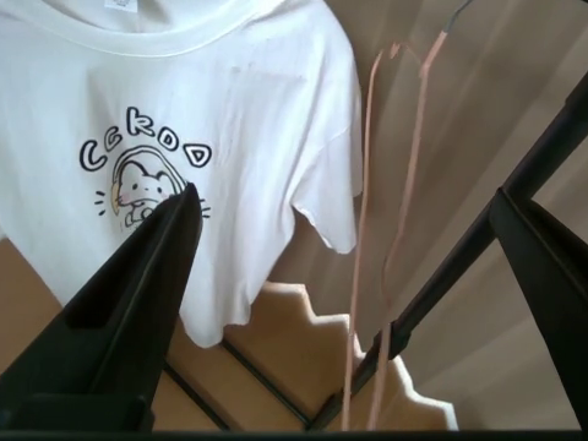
[INFO] distant one of point x=451, y=235, point x=293, y=275: point x=293, y=275
[INFO] point x=386, y=244 compared to point x=435, y=387, nearer: point x=386, y=244
[INFO] point x=190, y=404 range from camera: 107.6 centimeters
[INFO] depth to point x=319, y=299: 130.3 centimeters
[INFO] true distance point x=190, y=404 to point x=319, y=299: 48.9 centimeters
[INFO] sensor-to-point x=191, y=374 distance: 112.4 centimeters
